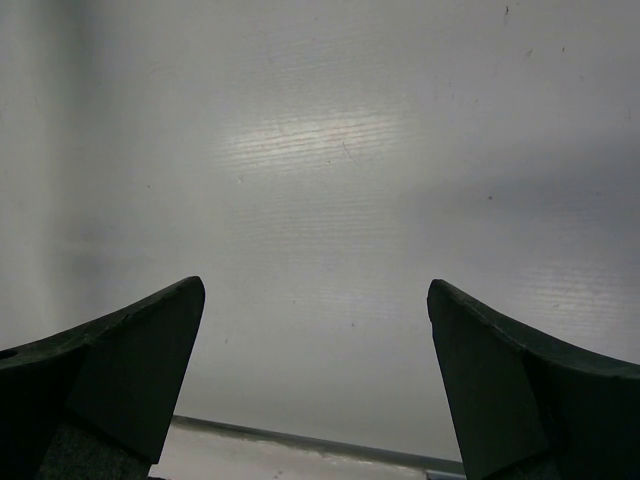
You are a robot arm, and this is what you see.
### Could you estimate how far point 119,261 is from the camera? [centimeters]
43.4 centimeters

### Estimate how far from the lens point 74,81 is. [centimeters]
38.6 centimeters

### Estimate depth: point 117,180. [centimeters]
40.2 centimeters

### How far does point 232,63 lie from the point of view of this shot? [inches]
12.8 inches

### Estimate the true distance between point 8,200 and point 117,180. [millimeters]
183 millimeters

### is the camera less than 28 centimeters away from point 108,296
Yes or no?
no

